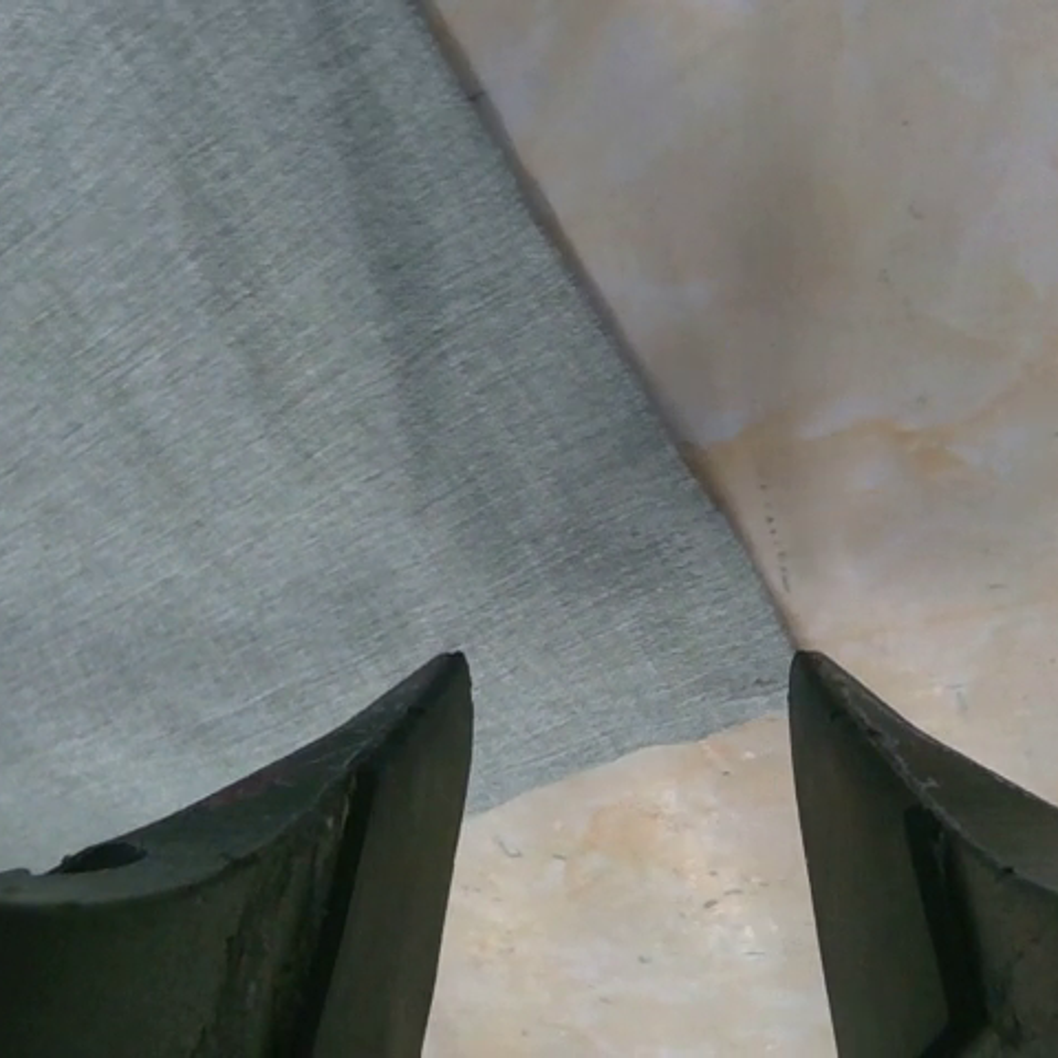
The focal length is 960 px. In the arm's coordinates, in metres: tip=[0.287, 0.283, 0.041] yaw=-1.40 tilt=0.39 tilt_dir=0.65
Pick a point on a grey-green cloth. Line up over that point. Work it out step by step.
Grey-green cloth: pixel (190, 430)
Spot straight below the gripper: (658, 582)
Error right in the picture ≈ -0.083 m
Error up in the picture ≈ 0.023 m
Picture right, in the arm's axes = (cos(yaw), sin(yaw)) = (cos(-1.40), sin(-1.40)) = (0.170, -0.985)
Picture up, in the arm's axes = (-sin(yaw), cos(yaw)) = (0.985, 0.170)
Move = error right × picture right + error up × picture up = -0.083 × (0.170, -0.985) + 0.023 × (0.985, 0.170) = (0.009, 0.086) m
Goal = tip + move = (0.287, 0.283) + (0.009, 0.086) = (0.296, 0.369) m
Length of the move = √(0.009² + 0.086²) = 0.086 m
Lined up already (within 0.02 m)? 0.086 ≥ 0.02, so no
